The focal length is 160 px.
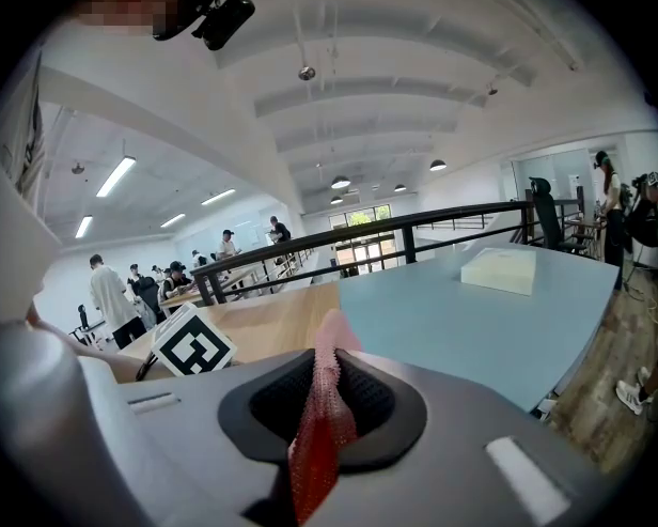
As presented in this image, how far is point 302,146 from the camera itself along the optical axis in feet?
13.503

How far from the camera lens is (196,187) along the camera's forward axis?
14.201 feet

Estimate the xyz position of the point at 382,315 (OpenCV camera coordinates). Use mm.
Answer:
(162, 156, 459)

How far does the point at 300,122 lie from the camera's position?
127.96 inches

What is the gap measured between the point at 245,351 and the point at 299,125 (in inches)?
189.18

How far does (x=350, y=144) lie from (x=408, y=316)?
5.870m

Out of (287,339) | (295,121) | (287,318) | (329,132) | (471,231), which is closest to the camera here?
(287,339)

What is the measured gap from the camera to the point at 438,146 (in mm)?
4633

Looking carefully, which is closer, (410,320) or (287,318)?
(410,320)

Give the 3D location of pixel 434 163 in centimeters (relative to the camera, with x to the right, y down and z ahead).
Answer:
(315.8, -302.0, 393.9)

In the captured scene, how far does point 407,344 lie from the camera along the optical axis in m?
0.319

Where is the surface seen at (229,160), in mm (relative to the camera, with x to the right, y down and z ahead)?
(-1273, -1329, 1681)

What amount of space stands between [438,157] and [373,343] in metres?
7.347

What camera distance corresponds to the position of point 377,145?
4917 mm

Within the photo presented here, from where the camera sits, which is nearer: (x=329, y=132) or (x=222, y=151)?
(x=222, y=151)

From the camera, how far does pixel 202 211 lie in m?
5.056

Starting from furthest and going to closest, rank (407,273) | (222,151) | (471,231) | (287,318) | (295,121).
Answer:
(471,231)
(295,121)
(222,151)
(407,273)
(287,318)

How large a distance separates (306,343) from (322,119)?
15.825ft

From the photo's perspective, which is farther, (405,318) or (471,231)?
(471,231)

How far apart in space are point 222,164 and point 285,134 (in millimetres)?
2861

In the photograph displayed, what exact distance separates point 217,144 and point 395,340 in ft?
7.708

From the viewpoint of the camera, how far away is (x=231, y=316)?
0.692m

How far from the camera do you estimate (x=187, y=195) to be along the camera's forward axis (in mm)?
4475
